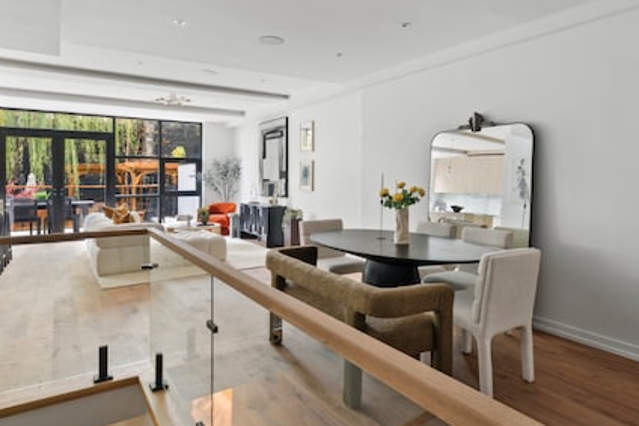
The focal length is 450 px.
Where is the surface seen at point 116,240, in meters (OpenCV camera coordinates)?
(-1.69, 0.22, 3.94)

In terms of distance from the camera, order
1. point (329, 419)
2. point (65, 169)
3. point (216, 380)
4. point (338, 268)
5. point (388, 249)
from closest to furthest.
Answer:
point (329, 419) < point (216, 380) < point (388, 249) < point (338, 268) < point (65, 169)

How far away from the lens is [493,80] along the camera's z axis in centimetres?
415

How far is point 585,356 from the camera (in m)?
3.28

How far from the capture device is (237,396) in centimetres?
177

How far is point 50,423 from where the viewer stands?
3.10 meters

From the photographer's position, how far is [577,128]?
11.4ft

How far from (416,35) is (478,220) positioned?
6.16 ft

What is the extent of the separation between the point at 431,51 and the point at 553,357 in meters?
3.18

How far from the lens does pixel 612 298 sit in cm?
331

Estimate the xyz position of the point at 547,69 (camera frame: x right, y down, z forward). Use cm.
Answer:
(194, -122, 367)

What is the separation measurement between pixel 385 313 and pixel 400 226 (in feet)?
5.60

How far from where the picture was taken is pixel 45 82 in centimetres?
717

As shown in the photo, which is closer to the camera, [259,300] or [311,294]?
[259,300]

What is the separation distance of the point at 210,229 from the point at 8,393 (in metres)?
5.30

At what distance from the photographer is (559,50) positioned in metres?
3.57

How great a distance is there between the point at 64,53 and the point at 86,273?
109 inches

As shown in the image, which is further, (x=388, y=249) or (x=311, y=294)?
(x=388, y=249)

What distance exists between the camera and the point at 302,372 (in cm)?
134

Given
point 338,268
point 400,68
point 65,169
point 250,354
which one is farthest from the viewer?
point 65,169

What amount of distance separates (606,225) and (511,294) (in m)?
1.32

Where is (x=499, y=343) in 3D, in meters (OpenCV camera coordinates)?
(1.44, 1.03, 3.57)
